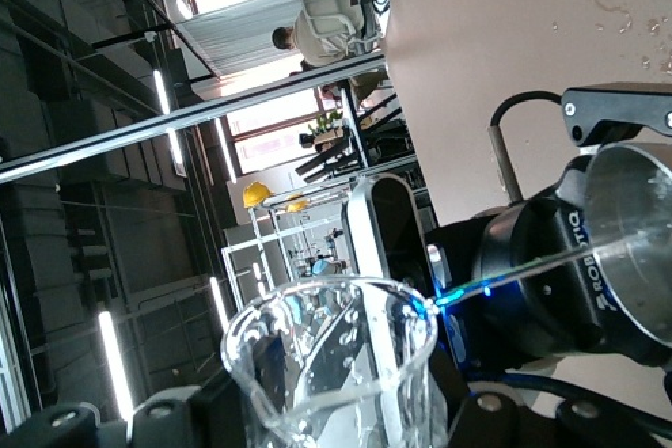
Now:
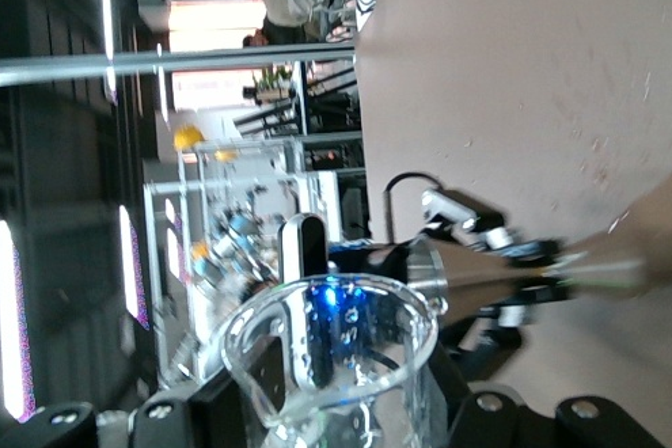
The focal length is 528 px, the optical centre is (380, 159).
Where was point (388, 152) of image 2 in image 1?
[440, 148]
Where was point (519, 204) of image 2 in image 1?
hidden
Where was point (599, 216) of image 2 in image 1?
out of view
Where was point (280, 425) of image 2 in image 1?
moved
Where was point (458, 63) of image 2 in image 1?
[480, 15]
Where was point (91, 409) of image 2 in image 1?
on the gripper
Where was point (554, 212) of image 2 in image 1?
hidden
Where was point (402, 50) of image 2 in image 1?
[426, 34]
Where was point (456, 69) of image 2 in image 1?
[480, 23]
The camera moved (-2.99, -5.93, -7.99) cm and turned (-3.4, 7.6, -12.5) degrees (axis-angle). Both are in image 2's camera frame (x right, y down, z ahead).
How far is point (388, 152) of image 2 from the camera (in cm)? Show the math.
Same point in image 1: (440, 148)
Lens distortion: small
Without the rotation = (440, 148) rotated by (3.4, -7.6, 12.5) degrees = (375, 123)
Disparity in y = 123 − 152 = -29 px
Pixels from centre = 123 − 159 = -36 px
Depth = (focal length × move down − pixels from centre × move ahead) / disparity = (528 × (-5.93) − (-36) × (-7.99)) / (-29) = (-3131.04 − 287.64) / (-29) = -3418.68 / (-29) = 117.9 cm
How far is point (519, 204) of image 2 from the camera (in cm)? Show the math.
Same point in image 1: hidden, so can't triangulate
Depth ≈ 58.5 cm
